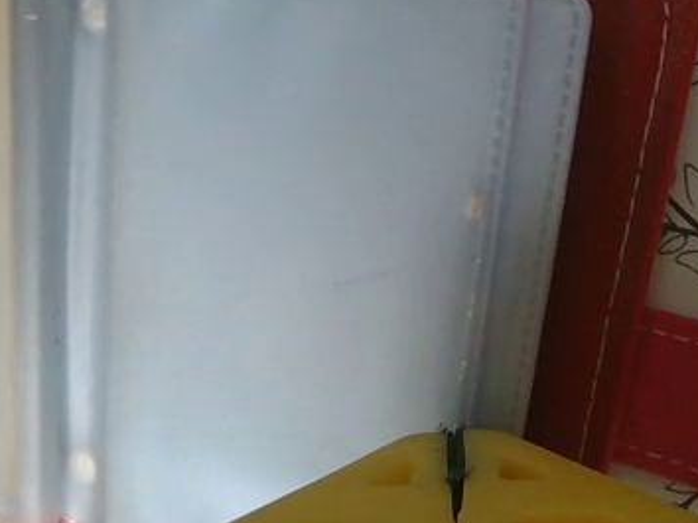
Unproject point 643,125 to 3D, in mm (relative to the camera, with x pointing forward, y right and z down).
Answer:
(83, 33, -15)

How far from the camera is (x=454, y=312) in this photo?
0.300ft

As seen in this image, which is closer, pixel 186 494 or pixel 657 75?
pixel 657 75

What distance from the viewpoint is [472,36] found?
0.08 m

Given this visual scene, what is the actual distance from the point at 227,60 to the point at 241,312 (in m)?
0.03

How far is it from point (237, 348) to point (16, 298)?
36 mm

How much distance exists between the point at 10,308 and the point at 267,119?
0.05 metres

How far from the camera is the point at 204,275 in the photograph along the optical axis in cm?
10.6

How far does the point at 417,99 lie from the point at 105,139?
4.6cm

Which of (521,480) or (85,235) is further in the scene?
(85,235)

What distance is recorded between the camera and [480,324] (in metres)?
0.09

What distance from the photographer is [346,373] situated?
101 millimetres

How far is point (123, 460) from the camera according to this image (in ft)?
0.41

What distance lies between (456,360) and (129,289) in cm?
4.8

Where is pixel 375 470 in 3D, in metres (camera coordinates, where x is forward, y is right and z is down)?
(0.083, 0.003, 0.022)

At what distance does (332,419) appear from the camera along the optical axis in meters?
0.10

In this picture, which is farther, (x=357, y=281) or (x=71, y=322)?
(x=71, y=322)

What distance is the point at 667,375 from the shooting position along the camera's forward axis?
91 mm

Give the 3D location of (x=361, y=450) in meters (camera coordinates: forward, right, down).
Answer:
(0.104, 0.002, 0.024)

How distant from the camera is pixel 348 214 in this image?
9.3cm

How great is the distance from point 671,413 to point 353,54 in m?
0.06
